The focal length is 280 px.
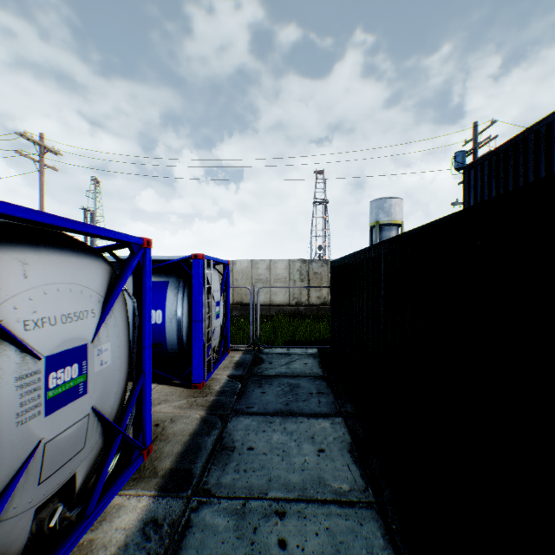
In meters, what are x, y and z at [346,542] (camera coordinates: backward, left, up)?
(-2.60, -0.65, -2.48)

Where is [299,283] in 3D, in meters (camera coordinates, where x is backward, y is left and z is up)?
(-17.75, -1.41, -0.36)

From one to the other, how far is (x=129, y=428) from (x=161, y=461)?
622 millimetres

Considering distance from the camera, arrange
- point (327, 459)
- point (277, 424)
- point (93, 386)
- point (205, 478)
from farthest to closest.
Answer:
point (277, 424), point (327, 459), point (205, 478), point (93, 386)

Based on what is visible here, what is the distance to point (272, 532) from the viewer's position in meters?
2.70

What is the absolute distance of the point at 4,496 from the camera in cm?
195

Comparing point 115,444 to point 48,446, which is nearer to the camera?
point 48,446

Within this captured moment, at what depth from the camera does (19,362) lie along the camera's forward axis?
2051 mm

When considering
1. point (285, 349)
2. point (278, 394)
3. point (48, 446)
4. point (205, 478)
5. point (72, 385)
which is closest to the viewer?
point (48, 446)

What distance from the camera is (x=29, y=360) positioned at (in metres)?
2.12

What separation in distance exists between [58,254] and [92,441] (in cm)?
195

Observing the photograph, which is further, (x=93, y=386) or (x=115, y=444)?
(x=115, y=444)

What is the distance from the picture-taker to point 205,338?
646cm

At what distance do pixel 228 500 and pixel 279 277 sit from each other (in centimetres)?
1495

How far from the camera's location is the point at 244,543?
259cm

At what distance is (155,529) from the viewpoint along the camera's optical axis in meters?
2.73

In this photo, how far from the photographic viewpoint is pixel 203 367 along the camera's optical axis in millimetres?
6523

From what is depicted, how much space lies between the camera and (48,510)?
252 centimetres

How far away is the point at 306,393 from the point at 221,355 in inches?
137

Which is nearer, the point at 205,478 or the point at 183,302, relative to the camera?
the point at 205,478

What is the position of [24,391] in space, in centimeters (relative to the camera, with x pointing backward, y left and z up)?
(-207, 189, -85)

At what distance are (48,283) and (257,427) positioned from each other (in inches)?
144

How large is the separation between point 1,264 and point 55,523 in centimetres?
233
